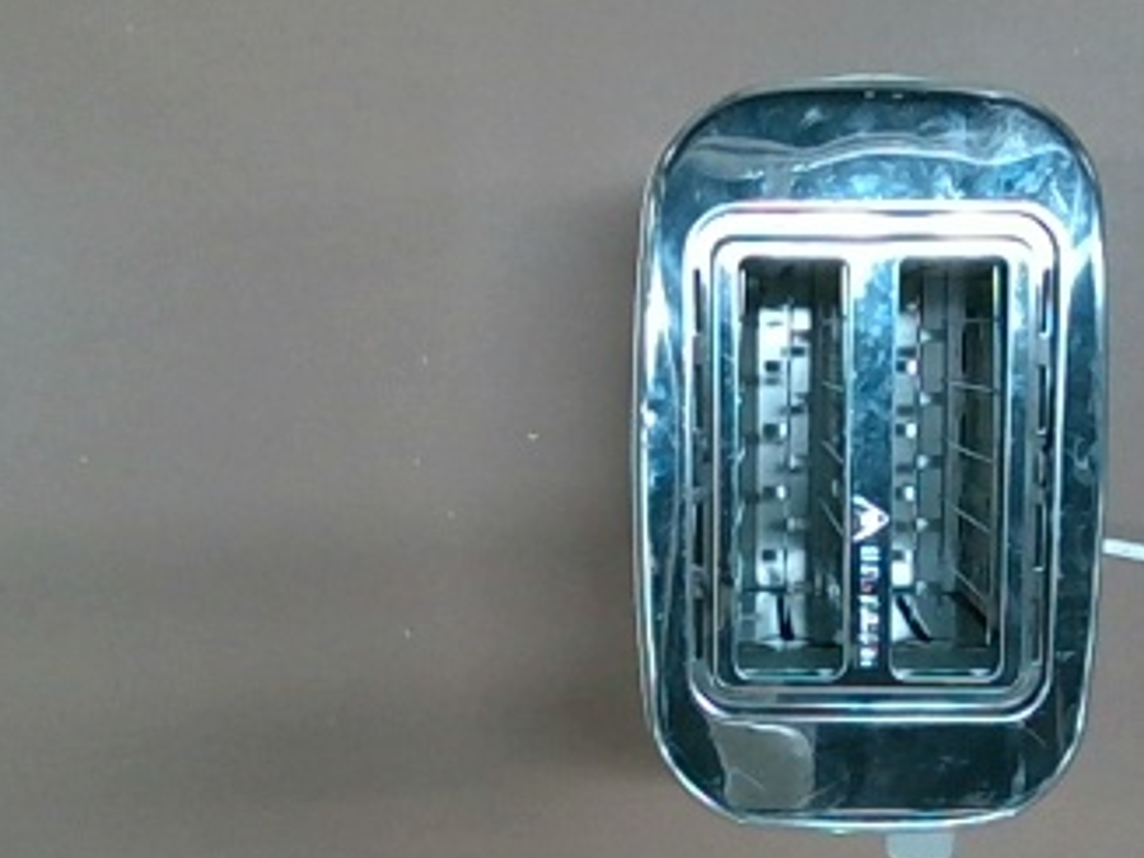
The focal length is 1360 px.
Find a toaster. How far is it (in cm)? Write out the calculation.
Location: (869, 485)
Opposite edges: (871, 82), (871, 828)
Size in pixels = 828 − 82 = 746 px
Physical size ≈ 24.5 cm
Distance = focal length × physical size ÷ size in pixels = 1360 × 24.5 ÷ 746 = 44.7 cm
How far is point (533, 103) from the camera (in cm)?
60.6
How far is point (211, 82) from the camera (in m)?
0.606
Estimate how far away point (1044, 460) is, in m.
0.448
